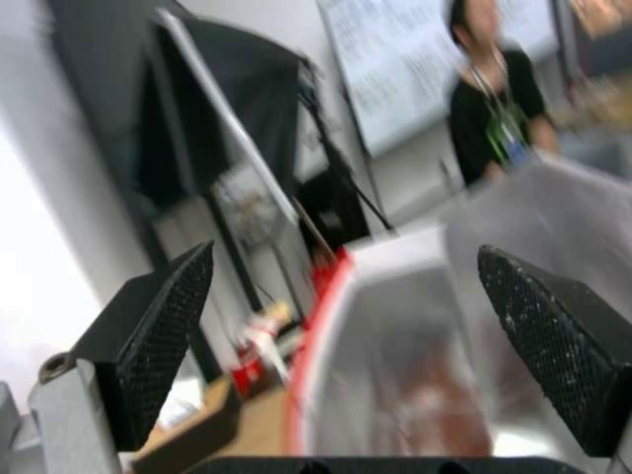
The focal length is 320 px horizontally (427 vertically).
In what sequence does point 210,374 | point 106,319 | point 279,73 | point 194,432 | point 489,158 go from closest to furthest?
point 106,319, point 194,432, point 210,374, point 279,73, point 489,158

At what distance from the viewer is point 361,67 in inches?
88.20

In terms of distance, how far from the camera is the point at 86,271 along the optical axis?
28.56 inches

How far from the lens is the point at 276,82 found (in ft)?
3.956

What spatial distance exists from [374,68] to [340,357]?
2.226 meters

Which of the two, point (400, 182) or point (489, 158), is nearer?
point (489, 158)

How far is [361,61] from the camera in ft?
7.328

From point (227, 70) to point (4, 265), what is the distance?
741 mm

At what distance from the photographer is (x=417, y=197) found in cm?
257.8

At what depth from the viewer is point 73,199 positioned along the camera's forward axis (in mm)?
725

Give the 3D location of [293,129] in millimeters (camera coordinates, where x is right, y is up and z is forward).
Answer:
(-97, 311, 1228)

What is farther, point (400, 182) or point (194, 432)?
point (400, 182)

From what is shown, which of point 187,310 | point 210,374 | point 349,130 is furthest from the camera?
point 349,130

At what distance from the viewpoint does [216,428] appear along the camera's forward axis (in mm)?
710

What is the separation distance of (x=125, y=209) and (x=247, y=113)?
0.486 metres

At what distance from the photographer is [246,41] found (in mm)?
1161

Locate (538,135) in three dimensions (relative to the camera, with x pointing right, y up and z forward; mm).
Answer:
(1060, 367, 1531)

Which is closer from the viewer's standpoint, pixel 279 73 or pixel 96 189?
pixel 96 189

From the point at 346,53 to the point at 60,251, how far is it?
1963mm

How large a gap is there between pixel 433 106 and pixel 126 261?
6.830ft

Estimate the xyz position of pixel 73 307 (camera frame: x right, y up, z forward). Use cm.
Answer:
(-59.0, -12.7, 76.0)

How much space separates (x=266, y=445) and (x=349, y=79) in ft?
6.517

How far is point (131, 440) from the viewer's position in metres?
0.076
